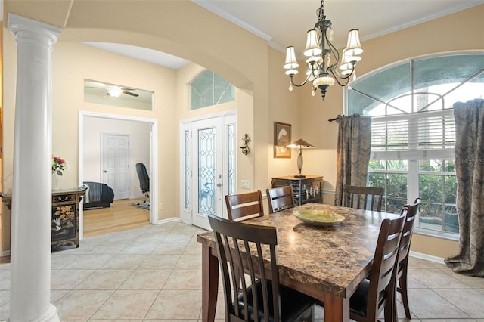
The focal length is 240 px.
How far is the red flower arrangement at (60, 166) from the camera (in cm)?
351.8
